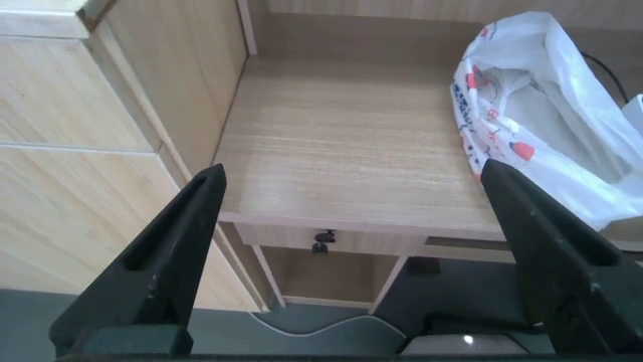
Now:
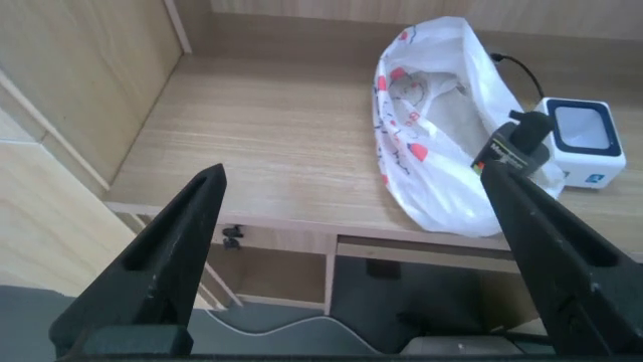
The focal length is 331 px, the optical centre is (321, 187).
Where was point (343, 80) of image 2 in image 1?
[414, 80]
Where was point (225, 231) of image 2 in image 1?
[318, 237]
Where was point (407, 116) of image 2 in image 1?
[485, 113]
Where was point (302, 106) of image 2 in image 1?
[380, 106]
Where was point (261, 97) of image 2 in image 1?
[337, 98]
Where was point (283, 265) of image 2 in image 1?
[328, 266]
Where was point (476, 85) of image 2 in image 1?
[566, 80]
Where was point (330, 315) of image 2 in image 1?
[374, 314]
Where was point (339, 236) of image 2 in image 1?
[429, 238]
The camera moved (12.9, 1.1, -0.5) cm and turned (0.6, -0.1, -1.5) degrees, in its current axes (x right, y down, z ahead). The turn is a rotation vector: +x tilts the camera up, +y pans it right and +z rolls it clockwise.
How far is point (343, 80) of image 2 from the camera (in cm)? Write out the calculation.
Match in image 1: (414, 80)
Lens distortion: small
Without the rotation = (414, 80) rotated by (-0.6, 0.1, 1.5) degrees = (417, 86)
Shift in x = 417 − 343 = 74 px
Pixels from centre = 417 − 321 = 96 px
Depth = (focal length × move right − pixels from centre × move ahead) ÷ shift = (331 × 12.9 − 96 × (-0.5)) ÷ 74 = (4269.9 − (-48)) ÷ 74 = 4317.9 ÷ 74 = 58.3 cm
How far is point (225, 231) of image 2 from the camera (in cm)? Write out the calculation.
Match in image 1: (318, 237)
Lens distortion: small
Without the rotation = (318, 237) rotated by (-0.6, 0.1, 1.5) degrees = (317, 240)
Shift in x = 317 − 225 = 92 px
Pixels from centre = 317 − 321 = -4 px
Depth = (focal length × move right − pixels from centre × move ahead) ÷ shift = (331 × 12.9 − (-4) × (-0.5)) ÷ 92 = (4269.9 − 2) ÷ 92 = 4267.9 ÷ 92 = 46.4 cm
